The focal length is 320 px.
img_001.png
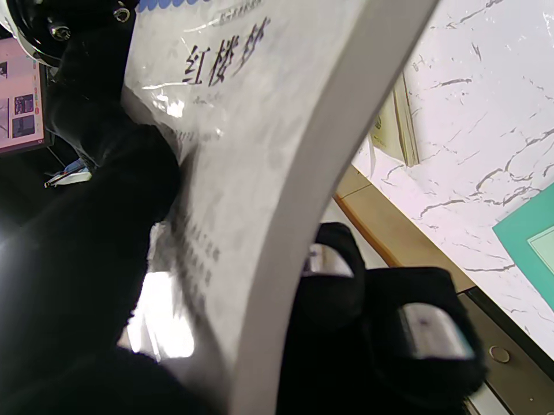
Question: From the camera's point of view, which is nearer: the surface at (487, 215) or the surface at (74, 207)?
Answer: surface at (74, 207)

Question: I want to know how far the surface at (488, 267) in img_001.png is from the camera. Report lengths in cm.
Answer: 35.2

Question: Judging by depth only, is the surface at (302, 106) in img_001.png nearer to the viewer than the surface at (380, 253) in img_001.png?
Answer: yep

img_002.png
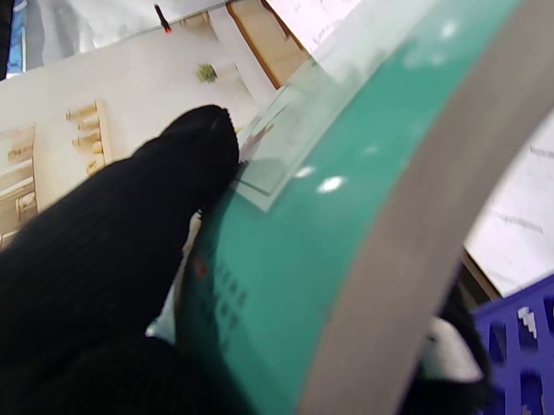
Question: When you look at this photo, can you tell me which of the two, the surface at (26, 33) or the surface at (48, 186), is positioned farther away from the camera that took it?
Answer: surface at (26, 33)

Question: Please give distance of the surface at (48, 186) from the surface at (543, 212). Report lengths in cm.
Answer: 97.1

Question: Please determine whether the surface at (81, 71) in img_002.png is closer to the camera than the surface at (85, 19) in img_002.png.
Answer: yep

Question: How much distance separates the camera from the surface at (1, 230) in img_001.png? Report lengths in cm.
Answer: 265.8

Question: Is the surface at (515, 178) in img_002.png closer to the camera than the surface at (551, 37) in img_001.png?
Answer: nope

